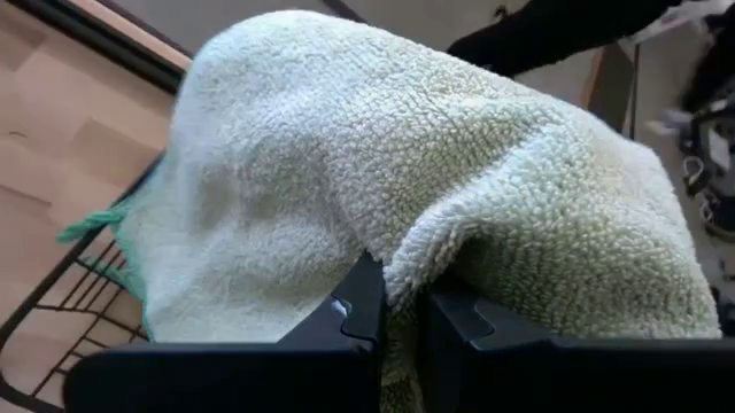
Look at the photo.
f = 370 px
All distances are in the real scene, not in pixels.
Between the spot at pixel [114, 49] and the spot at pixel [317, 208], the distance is 307 mm.
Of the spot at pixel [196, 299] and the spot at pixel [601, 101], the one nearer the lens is the spot at pixel [196, 299].
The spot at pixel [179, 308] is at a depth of 159 mm.
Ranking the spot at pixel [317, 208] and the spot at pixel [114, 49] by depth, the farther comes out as the spot at pixel [114, 49].
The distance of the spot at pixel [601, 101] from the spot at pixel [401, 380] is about 3142 mm.
